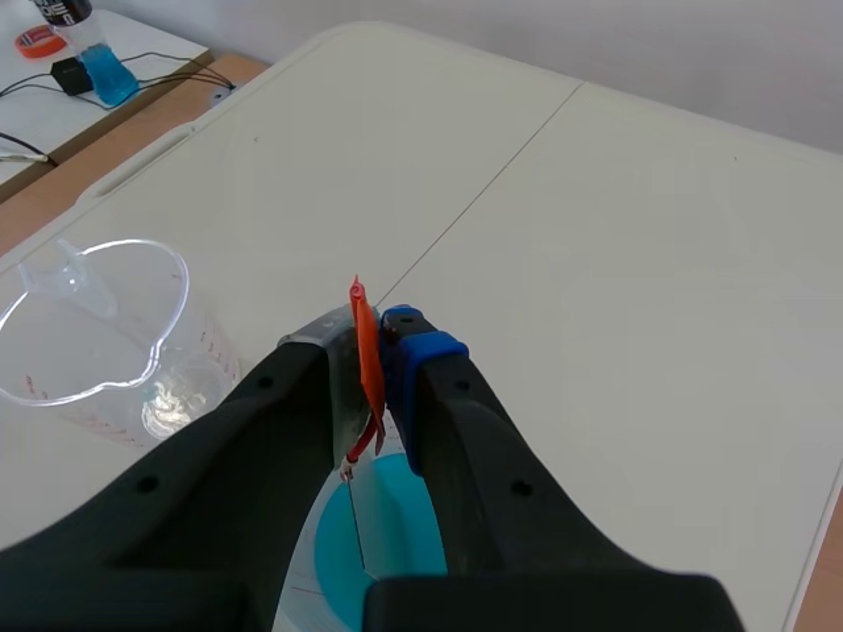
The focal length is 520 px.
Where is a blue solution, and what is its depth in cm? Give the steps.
Location: (115, 84)
Opposite edges: (93, 83), (121, 63)
Apparent size = sqrt((121 - 93)^2 + (83 - 63)^2) = 34 px
Physical size: about 5.7 cm
Distance = focal length * physical size / apparent size = 520 * 5.7 / 34 = 87.2 cm
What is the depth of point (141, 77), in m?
0.903
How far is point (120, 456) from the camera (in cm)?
29.3
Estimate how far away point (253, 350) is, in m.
0.323
